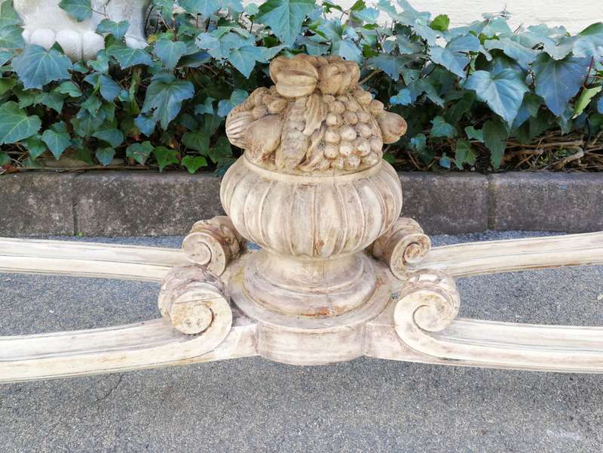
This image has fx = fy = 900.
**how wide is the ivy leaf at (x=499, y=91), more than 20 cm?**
Nope

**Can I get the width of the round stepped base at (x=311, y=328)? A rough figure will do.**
15 cm

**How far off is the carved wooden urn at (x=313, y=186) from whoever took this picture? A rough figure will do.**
85 cm

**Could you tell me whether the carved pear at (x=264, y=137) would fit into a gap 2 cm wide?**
Nope

